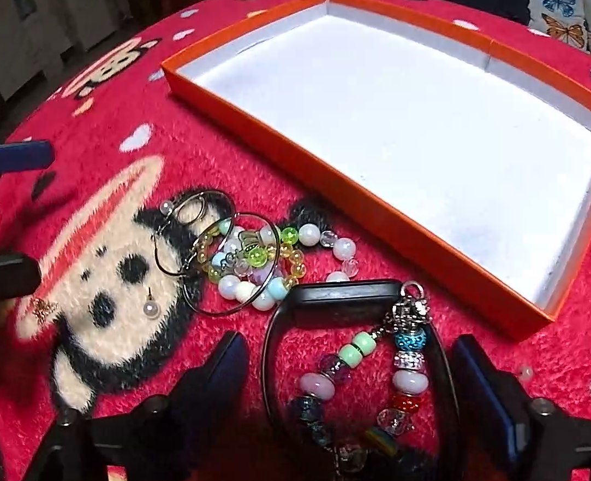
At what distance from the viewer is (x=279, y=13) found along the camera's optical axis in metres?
0.270

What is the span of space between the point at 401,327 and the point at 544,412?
58 millimetres

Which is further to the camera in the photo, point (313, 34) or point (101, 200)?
point (313, 34)

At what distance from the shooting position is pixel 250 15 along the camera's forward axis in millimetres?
367

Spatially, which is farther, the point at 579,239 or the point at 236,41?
the point at 236,41

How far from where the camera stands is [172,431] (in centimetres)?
7.1

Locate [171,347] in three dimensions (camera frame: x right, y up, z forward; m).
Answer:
(-0.054, -0.045, 0.133)

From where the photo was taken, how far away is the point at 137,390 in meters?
0.124

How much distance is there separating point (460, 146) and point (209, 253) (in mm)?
149

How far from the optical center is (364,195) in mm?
128

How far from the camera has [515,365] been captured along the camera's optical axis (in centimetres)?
10.6

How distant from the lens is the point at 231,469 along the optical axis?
10.2 centimetres

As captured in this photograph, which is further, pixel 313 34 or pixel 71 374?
pixel 313 34

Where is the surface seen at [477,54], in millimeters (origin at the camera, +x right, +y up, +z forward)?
(140, 151, 210)

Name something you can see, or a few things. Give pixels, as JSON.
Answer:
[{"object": "black band", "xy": [340, 293]}]

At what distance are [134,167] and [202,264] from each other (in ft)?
0.352

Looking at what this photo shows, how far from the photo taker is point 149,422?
70mm

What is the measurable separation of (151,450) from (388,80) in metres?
0.246
